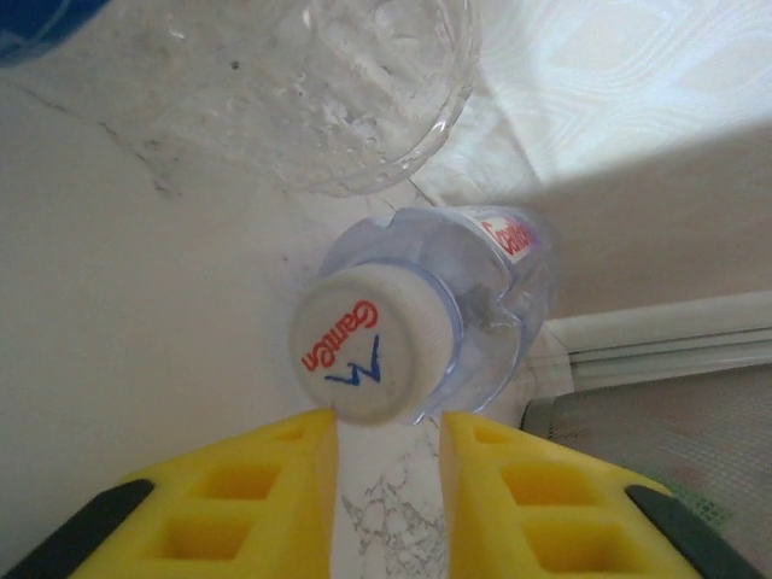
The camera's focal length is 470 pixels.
1. Is it more than 5 inches in a straight line from the gripper's fingertips to the blue label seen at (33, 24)? (Y/N)
N.
2. In this photo, which way must the blue label travel vertically to reach the white cap seen at (370, 332): up or down?
Down.
3. Camera-relative depth: does the white cap seen at (370, 332) move closer or farther to get to the blue label?
Closer.
4. For the blue label to end up at the white cap seen at (370, 332), does it shift right or left?
Right.
